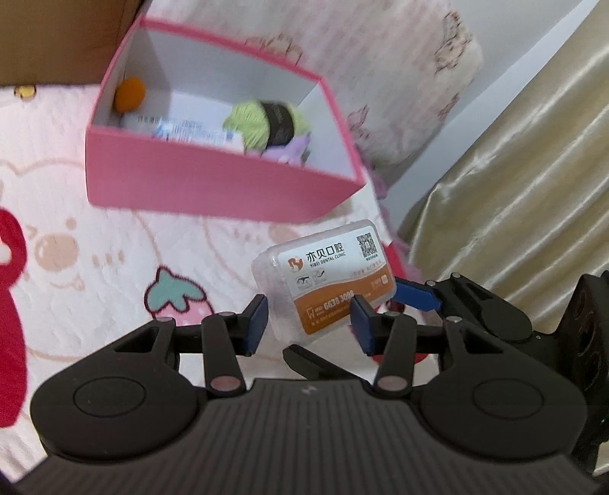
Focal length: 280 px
[request] What depth would a depth sensor at the camera report for the cartoon-print blanket at (95, 244) in metres? Roughly is fine. Answer in JSON.
[reply] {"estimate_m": 0.21}
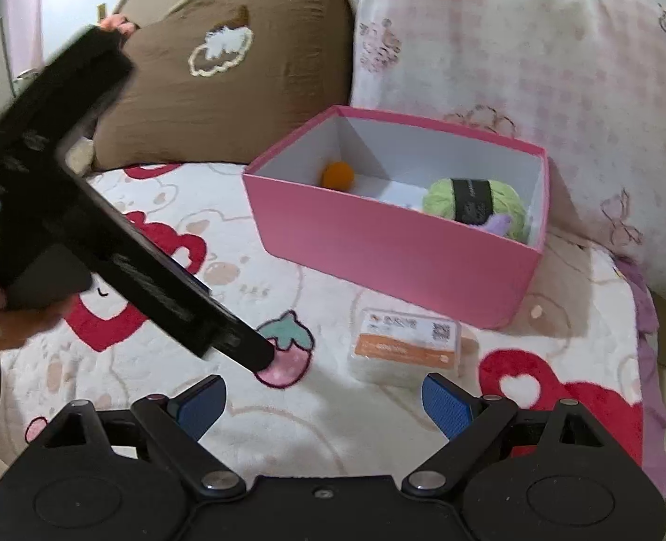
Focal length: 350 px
[request] What depth would a depth sensor at the camera report for the pink patterned pillow at (537, 55) in metres? Roughly is fine. Answer in JSON.
[reply] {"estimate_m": 0.30}
